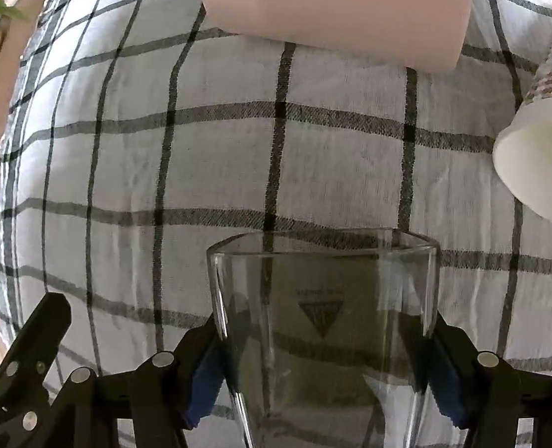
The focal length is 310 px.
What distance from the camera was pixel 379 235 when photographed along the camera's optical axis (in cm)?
12.4

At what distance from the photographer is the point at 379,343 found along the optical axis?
0.077m

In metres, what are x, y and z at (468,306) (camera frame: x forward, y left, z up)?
(0.113, -0.084, -0.038)

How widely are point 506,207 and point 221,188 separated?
13.3 centimetres

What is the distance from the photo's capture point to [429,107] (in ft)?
0.385

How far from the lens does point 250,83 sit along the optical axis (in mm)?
139

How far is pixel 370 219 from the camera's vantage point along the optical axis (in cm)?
12.5

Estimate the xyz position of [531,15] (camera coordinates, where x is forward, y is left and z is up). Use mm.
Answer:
(98, -142, 125)

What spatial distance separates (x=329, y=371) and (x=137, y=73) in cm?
18.6

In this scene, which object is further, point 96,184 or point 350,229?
point 96,184

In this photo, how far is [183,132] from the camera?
0.149m

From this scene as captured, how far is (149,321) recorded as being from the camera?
0.155 metres

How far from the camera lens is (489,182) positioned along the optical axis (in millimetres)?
110

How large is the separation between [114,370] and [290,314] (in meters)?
0.157

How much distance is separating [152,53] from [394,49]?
143 millimetres

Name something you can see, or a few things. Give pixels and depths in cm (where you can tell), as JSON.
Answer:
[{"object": "clear glass cup", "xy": [325, 354]}, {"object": "checked cloth", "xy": [121, 175], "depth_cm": 16.0}]
